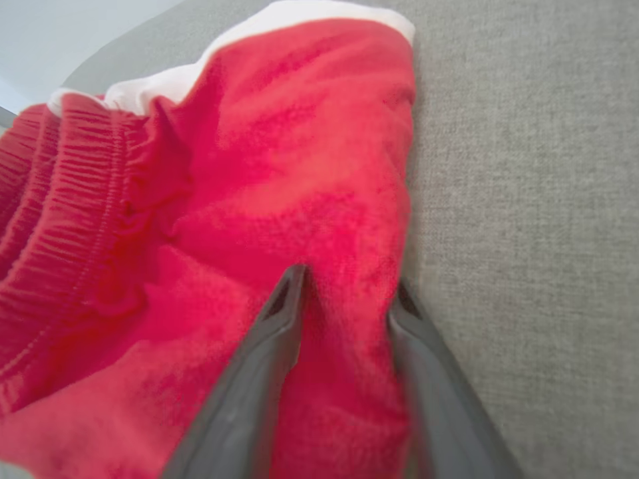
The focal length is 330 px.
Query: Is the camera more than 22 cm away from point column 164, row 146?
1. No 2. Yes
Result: 1. No
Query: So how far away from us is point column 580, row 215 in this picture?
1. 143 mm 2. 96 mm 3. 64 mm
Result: 3. 64 mm
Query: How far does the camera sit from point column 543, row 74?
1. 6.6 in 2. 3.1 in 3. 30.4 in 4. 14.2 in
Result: 2. 3.1 in
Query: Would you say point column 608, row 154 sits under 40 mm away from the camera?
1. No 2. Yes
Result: 1. No
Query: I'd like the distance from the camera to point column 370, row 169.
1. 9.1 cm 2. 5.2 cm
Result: 1. 9.1 cm
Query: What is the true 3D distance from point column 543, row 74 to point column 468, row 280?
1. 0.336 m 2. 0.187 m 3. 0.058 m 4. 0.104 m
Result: 3. 0.058 m
